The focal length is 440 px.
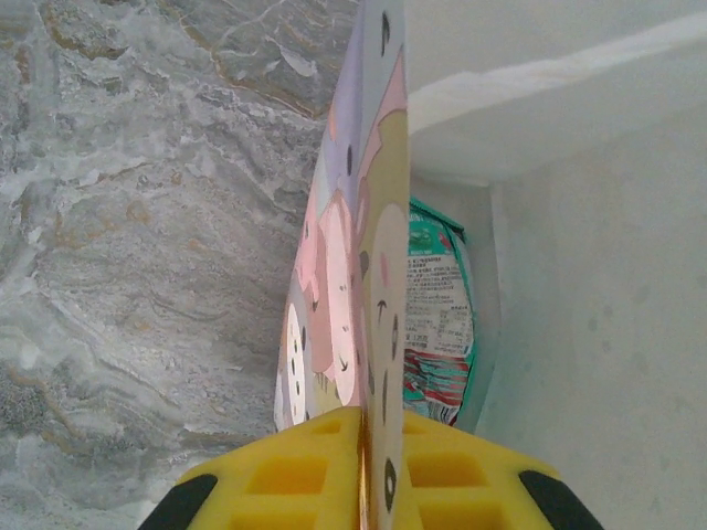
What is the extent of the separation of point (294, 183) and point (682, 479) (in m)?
0.266

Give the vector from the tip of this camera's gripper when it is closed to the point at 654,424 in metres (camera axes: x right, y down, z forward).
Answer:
(0.122, 0.031, 0.085)

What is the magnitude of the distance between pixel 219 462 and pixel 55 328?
0.265 m

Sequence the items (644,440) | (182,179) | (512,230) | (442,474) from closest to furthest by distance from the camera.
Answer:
(442,474) < (644,440) < (512,230) < (182,179)

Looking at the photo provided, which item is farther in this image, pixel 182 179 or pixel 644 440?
pixel 182 179

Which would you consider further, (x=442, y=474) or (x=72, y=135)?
(x=72, y=135)

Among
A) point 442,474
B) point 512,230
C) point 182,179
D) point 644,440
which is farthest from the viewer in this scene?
point 182,179

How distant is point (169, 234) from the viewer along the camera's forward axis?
289mm

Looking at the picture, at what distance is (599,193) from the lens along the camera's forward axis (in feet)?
0.661

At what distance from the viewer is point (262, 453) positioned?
7.0 centimetres

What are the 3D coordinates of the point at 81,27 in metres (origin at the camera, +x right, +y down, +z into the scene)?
(-0.182, -0.156, 0.281)

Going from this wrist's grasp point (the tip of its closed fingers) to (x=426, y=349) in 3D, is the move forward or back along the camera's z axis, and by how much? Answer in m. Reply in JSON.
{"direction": "forward", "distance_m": 0.144}

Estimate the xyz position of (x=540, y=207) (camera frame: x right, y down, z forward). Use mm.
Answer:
(102, -33, 241)

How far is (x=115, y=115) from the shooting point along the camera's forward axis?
28.4 centimetres

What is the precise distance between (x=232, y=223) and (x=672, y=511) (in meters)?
0.278

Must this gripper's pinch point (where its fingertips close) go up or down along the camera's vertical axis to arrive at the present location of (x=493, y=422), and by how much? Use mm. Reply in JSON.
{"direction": "down", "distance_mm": 67}

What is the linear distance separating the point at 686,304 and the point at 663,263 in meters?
0.018

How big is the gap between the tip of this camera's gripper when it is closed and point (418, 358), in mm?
147

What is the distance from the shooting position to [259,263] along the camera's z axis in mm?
303

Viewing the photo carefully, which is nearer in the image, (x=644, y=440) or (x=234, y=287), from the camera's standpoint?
(x=644, y=440)

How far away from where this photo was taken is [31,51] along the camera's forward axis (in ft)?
0.896

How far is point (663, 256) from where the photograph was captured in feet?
0.558

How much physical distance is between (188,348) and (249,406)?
5.8 centimetres

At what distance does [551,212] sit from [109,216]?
0.887 ft

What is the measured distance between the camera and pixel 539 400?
24.3 centimetres

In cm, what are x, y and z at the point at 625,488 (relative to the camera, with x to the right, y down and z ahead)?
(11.6, 9.7, 18.7)

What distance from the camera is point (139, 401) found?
0.281 metres
